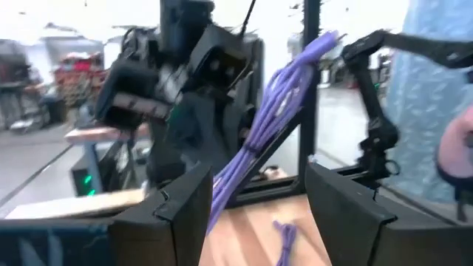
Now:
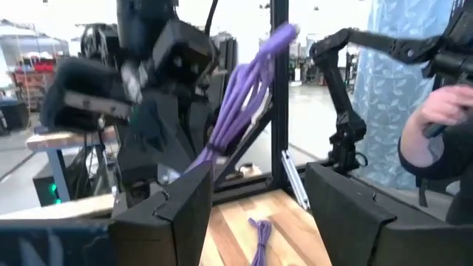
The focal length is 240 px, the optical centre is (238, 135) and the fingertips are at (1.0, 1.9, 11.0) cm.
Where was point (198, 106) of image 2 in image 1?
[232, 108]
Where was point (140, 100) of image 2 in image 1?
[178, 101]
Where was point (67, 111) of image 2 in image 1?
[114, 110]
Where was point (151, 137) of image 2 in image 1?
[189, 137]
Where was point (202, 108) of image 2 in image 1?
[236, 110]
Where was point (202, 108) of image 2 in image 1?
[236, 111]
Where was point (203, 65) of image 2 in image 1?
[239, 68]
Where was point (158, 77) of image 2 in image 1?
[196, 79]
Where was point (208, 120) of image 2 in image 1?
[242, 121]
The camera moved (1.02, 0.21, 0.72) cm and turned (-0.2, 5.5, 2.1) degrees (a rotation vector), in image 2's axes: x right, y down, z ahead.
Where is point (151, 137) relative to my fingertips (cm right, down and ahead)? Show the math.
Match in image 1: (189, 137)
Lens distortion: small
Corrected for the turn = (189, 137) rotated by (0.2, -5.5, -2.1) degrees = (165, 138)
Disparity in x = 165 - 151 = 14 px
Pixels from centre = 165 - 238 = -73 px
Depth = (focal length * move right - pixels from centre * move ahead) / disparity = (240 * 1.02 - (-73) * 0.72) / 14 = (244.8 - (-52.56)) / 14 = 297.36 / 14 = 21.2 cm
Right of the camera = (x - centre x) * depth / focal length = (151 - 238) * 21.2 / 240 = -7.7 cm
Down from the camera = (y - centre y) * depth / focal length = (137 - 135) * 21.2 / 240 = 0.2 cm
Offset = (right, down, depth) - fingertips = (-7.7, 0.2, 21.2) - (1.0, 1.9, 11.0) = (-8.7, -1.7, 10.2) cm
Would closing now pinch that exact spot? no
